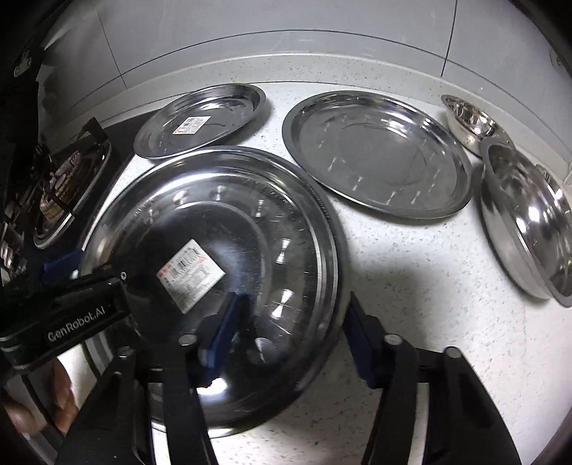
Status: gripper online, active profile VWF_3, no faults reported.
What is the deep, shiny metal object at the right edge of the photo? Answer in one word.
Bowl

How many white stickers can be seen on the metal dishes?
There are two white stickers.

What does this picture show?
A black gripper is over a speckled white surface that holds shiny metal plates and bowls.

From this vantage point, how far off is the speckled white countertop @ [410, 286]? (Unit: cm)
13.4 cm

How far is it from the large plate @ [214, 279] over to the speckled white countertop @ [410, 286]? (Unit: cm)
13.5 cm

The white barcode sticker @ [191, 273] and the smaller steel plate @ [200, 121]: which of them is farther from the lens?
The smaller steel plate

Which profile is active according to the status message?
Profile VWF_3

